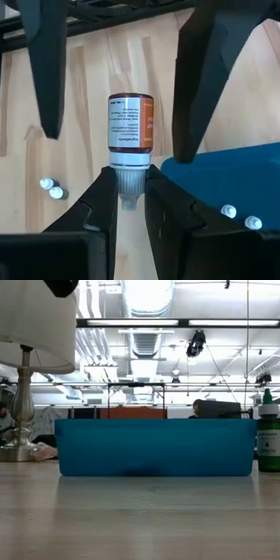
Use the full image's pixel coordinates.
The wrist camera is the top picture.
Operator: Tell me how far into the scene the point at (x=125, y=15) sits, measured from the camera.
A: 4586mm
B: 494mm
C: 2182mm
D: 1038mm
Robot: B: 494mm
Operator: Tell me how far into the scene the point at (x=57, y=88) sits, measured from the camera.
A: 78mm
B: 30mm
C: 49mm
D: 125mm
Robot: A: 78mm
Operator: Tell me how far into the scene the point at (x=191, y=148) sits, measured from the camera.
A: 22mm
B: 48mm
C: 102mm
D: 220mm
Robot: C: 102mm
